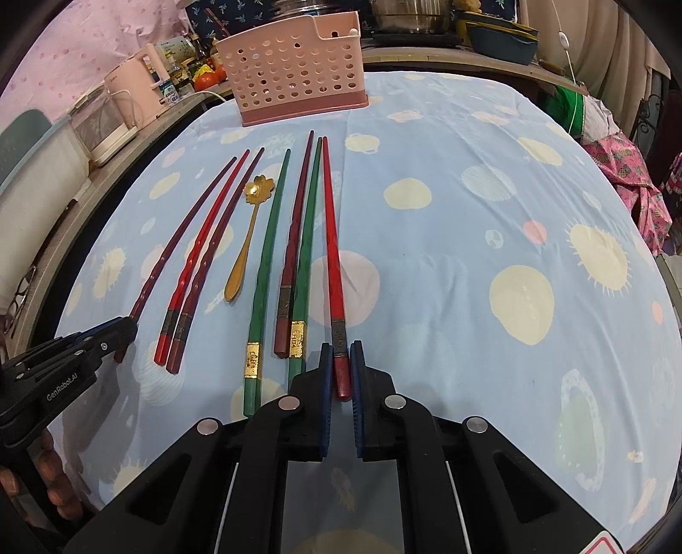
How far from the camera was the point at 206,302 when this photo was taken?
157 millimetres

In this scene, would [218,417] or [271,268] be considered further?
[271,268]

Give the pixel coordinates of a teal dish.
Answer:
(498, 35)

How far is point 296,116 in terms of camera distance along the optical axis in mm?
301

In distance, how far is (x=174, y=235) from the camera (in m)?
0.203

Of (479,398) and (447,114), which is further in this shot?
(447,114)

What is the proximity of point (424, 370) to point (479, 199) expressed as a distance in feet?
0.421

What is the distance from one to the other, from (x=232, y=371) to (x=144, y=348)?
84mm

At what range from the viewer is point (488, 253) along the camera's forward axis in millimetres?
140

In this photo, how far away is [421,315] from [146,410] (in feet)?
0.588

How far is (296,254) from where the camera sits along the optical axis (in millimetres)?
163

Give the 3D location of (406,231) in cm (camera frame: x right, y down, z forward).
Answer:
(3.9, -3.4, 15.9)

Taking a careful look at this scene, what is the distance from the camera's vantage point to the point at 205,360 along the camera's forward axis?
5.31 inches

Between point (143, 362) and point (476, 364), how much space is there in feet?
0.673

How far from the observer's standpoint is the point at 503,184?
169mm

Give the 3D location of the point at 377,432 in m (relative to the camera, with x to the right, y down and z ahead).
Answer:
(0.009, 0.040, 0.064)

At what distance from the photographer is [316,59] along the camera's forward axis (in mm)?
234

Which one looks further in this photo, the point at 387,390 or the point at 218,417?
the point at 218,417
